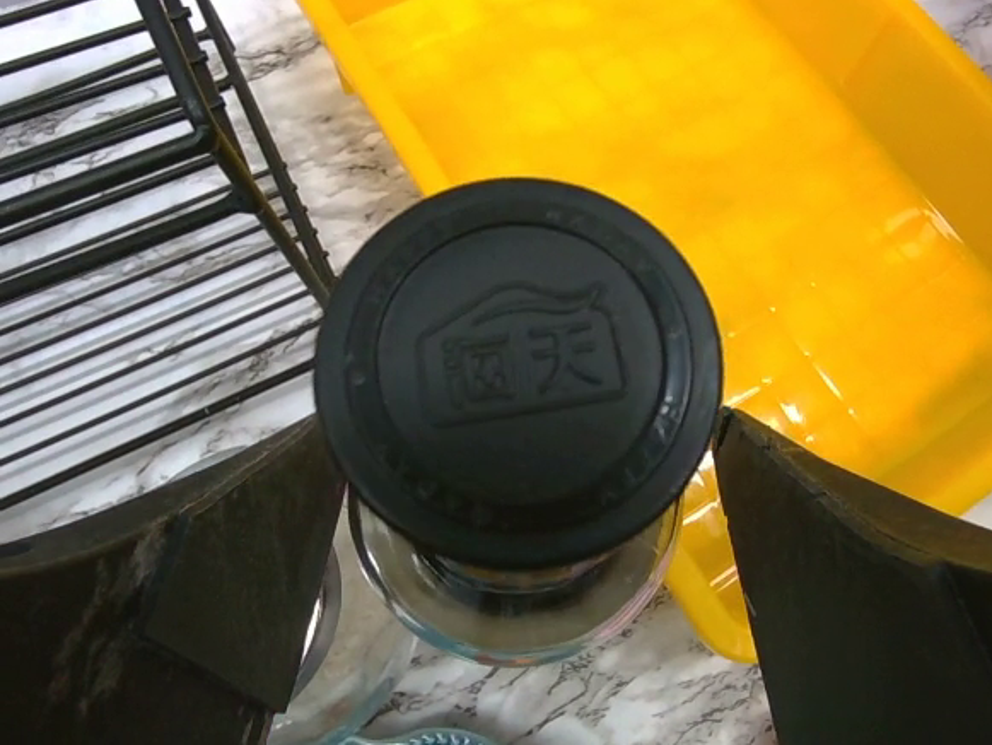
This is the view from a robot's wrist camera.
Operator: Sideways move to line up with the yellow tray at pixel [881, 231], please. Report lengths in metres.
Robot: right by 0.175 m
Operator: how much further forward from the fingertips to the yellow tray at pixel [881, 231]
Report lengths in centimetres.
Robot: 17.9 cm
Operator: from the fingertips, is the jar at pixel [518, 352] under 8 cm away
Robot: yes
